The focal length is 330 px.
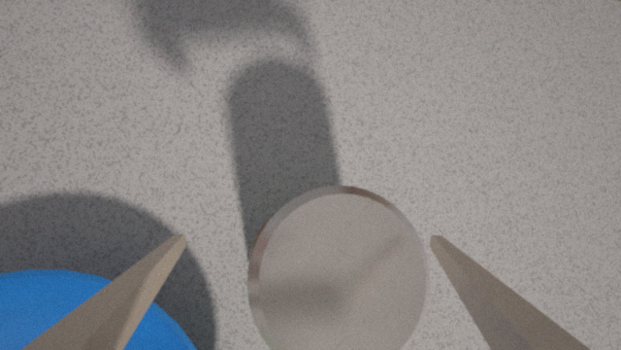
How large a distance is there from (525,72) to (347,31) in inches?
6.56

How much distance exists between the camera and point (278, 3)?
266 millimetres

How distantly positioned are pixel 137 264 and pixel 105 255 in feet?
0.470

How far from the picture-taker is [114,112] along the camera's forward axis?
0.228m

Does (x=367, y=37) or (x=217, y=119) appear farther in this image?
(x=367, y=37)

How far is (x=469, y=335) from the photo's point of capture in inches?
9.57

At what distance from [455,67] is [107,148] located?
0.919 ft

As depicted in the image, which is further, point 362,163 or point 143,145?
point 362,163

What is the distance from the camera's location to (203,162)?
0.762ft

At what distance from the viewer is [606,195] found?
0.944ft

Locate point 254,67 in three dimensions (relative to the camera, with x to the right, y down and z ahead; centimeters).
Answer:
(-4.3, -8.2, 25.2)

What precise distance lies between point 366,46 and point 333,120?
0.236ft

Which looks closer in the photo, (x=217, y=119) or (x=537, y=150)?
(x=217, y=119)

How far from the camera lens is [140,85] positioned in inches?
9.22

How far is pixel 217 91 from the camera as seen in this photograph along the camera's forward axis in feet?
0.798

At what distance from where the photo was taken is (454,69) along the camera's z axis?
284 millimetres

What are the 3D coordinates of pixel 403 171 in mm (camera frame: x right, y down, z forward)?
(73, -3, 258)

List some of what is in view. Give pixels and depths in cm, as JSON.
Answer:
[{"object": "can", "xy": [338, 273], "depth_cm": 12.5}]
